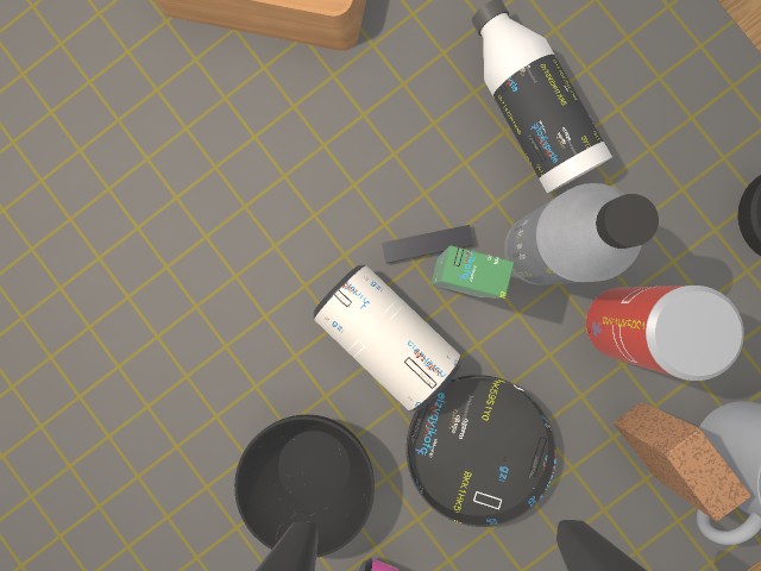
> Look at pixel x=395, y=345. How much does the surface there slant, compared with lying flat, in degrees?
4
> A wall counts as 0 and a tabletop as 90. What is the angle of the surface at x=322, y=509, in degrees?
42
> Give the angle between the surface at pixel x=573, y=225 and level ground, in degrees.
61
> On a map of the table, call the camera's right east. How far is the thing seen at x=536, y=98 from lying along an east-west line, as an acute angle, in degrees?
62
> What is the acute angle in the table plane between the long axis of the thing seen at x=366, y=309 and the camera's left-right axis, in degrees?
44
